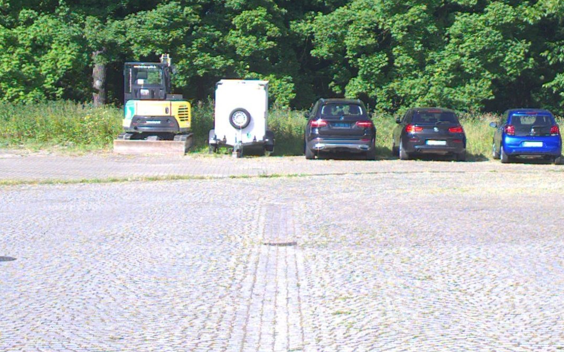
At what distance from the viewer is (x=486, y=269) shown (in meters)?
17.3

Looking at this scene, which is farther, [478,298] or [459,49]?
[459,49]

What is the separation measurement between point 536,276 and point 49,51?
45.3 meters

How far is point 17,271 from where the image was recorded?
54.2ft

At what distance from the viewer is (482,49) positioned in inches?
2383

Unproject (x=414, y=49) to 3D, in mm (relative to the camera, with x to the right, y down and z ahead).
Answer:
(4523, -4294, 61865)

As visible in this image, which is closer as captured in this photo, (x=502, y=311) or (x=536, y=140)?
(x=502, y=311)

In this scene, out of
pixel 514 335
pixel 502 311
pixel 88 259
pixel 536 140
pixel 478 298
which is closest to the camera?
pixel 514 335

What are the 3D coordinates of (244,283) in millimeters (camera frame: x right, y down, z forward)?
(-336, 958, 16222)

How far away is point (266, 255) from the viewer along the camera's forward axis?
19959mm

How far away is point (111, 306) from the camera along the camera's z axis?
13928mm

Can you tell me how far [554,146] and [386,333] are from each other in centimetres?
3597

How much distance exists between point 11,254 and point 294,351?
24.5 ft

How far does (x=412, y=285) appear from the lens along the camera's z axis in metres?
15.9

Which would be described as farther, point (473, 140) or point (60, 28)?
point (60, 28)

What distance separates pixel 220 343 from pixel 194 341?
0.66 feet

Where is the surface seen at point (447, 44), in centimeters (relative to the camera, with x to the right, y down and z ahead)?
(561, -444, 6120)

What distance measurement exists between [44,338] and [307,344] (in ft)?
5.71

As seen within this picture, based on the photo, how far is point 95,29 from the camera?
59.3 metres

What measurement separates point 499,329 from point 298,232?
11.5 metres

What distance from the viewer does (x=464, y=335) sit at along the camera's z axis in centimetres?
1222

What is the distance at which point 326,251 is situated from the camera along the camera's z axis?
67.2 ft

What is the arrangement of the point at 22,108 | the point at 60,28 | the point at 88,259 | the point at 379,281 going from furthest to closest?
the point at 60,28 > the point at 22,108 > the point at 88,259 > the point at 379,281
